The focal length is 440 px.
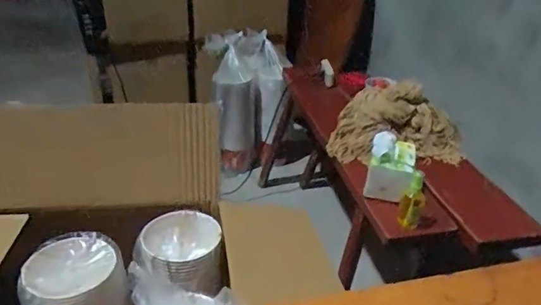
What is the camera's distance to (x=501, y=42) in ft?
4.117

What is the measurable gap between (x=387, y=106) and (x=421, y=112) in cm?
8.9

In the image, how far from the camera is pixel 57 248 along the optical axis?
871 mm

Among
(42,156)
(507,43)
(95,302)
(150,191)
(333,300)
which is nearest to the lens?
(333,300)

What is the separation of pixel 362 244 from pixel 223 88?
42.68 inches

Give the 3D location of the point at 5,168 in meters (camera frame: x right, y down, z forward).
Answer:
(-0.593, 0.035, 0.985)

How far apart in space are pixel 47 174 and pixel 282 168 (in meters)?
1.089

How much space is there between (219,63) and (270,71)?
225 mm

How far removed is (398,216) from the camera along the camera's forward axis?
3.002 ft

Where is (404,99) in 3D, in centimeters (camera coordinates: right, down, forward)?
(34.2, -13.4, 112.3)

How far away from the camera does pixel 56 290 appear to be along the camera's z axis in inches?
31.34

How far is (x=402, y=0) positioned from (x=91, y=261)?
1275mm

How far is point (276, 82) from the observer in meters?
1.809

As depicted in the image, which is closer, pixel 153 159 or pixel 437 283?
pixel 437 283

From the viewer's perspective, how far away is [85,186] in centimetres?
104.4

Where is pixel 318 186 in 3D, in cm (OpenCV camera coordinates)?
(20.3, 14.6, 187.2)

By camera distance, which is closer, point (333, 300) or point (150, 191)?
point (333, 300)

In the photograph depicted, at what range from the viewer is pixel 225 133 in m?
2.068

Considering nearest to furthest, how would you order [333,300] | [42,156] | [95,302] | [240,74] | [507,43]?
[333,300] < [95,302] < [42,156] < [507,43] < [240,74]

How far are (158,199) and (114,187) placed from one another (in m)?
0.108

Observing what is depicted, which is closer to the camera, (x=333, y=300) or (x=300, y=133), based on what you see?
(x=333, y=300)

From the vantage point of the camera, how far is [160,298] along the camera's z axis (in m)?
0.747

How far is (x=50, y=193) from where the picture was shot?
3.414ft
